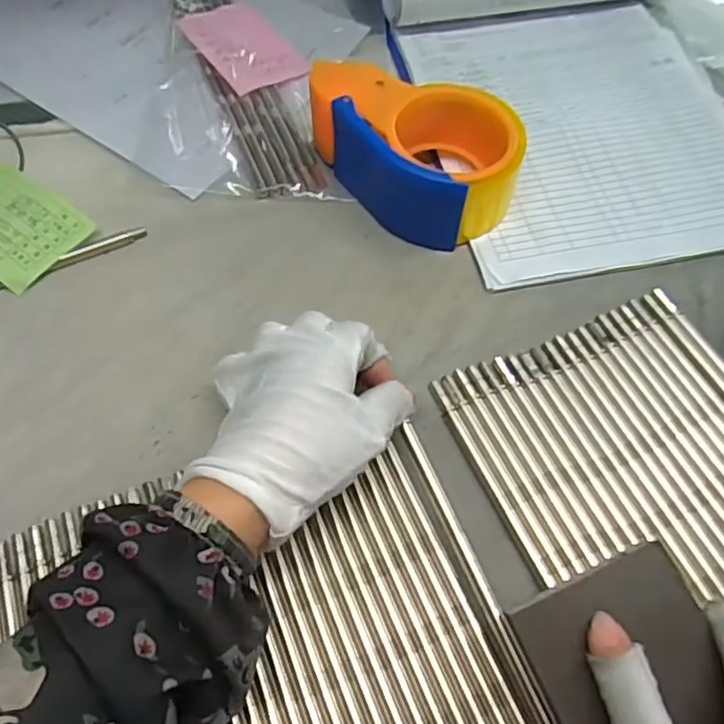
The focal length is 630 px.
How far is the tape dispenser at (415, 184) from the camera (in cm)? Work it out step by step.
Endpoints: (313, 144), (527, 144)
Physical size ~ 13.7 cm
Size in the image = 527 - 313 = 214 px
Distance = focal length * physical size / size in the image = 630 * 13.7 / 214 = 40.3 cm
